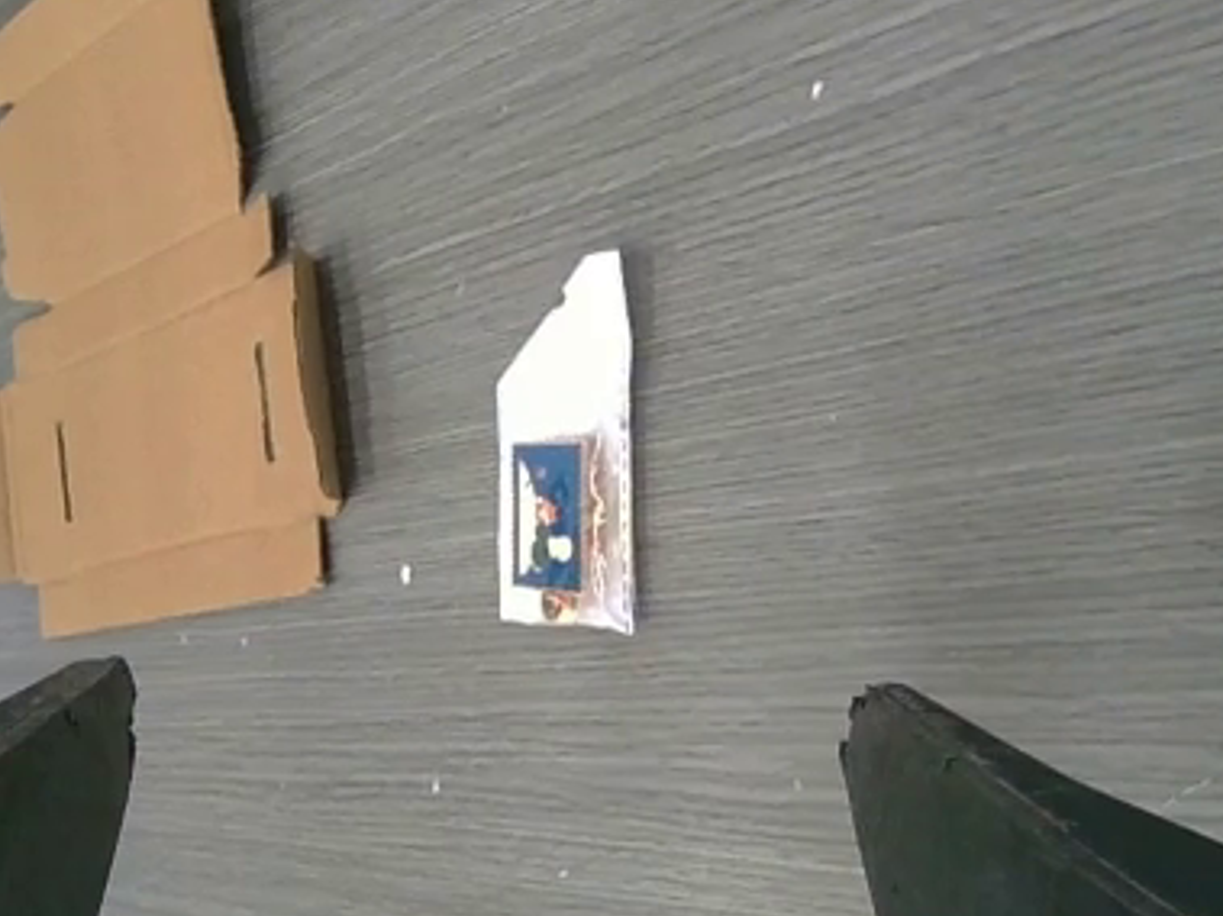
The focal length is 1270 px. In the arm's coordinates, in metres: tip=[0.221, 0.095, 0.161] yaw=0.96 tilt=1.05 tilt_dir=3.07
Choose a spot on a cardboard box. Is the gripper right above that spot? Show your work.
Cardboard box: pixel (150, 478)
Spot straight below the gripper: (980, 615)
Error right in the picture: about -0.297 m
Error up in the picture: about 0.032 m
Picture right, in the arm's axes = (cos(yaw), sin(yaw)) = (cos(0.96), sin(0.96)) = (0.574, 0.819)
Picture up, in the arm's axes = (-sin(yaw), cos(yaw)) = (-0.819, 0.574)
Move = error right * picture right + error up * picture up = -0.297 * (0.574, 0.819) + 0.032 * (-0.819, 0.574) = (-0.197, -0.225) m
Target = tip + move = (0.221, 0.095) + (-0.197, -0.225) = (0.024, -0.130) m
Distance to move = sqrt((-0.197)^2 + (-0.225)^2) = 0.299 m
Lined up (within 0.02 m)? 0.299 >= 0.02, so no
